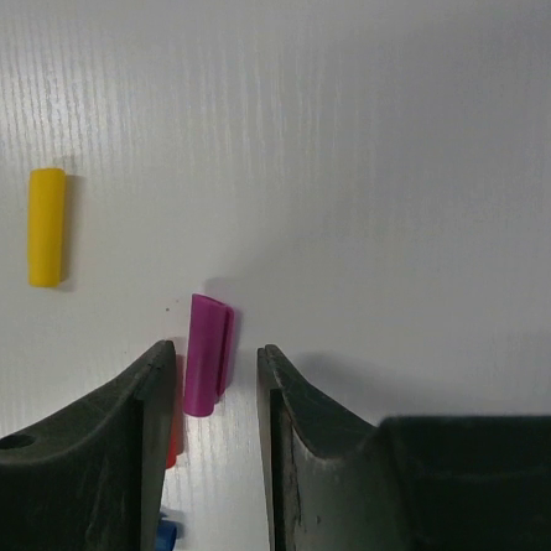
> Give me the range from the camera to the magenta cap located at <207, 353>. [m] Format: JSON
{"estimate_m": 0.165}
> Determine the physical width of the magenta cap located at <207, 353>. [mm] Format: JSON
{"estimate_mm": 14}
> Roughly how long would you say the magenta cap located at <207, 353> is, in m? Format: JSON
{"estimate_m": 0.041}
